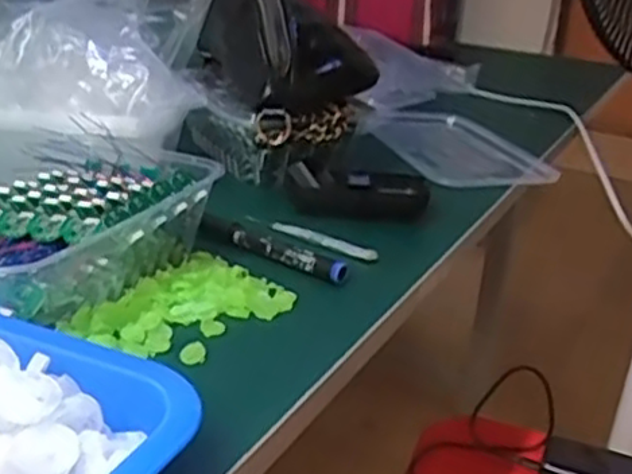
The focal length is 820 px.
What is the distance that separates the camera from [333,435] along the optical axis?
4.925 feet

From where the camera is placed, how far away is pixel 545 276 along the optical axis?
161.4cm

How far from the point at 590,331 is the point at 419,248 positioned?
1307 mm

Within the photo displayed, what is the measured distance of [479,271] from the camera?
1554 millimetres

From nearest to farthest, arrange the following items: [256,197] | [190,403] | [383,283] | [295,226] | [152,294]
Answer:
[190,403] < [152,294] < [383,283] < [295,226] < [256,197]

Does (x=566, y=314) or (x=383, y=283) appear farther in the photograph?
(x=566, y=314)

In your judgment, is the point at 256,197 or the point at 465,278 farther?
the point at 465,278

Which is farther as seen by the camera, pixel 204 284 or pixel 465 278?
pixel 465 278

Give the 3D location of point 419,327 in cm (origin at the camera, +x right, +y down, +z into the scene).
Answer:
(21.2, 18.6, 167.3)

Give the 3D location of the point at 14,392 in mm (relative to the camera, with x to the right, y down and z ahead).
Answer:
(-126, 65, 342)

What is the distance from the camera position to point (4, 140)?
0.606 metres

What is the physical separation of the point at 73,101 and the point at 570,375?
156.1 centimetres

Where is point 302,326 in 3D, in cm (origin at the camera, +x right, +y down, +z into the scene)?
(-0.8, 5.3, 48.7)

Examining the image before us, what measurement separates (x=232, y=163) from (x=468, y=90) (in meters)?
0.394

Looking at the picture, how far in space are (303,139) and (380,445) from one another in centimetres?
103.4

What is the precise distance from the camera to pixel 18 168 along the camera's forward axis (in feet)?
2.038

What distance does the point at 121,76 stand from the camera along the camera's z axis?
600 millimetres

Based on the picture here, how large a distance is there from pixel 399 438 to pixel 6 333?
4.102ft

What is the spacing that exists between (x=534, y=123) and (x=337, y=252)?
0.557 meters

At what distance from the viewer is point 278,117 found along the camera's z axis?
62.8 cm

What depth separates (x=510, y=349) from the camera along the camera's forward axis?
5.901 ft

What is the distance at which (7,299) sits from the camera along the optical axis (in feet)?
1.375

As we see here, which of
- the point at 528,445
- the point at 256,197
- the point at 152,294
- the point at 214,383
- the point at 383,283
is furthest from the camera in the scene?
the point at 528,445
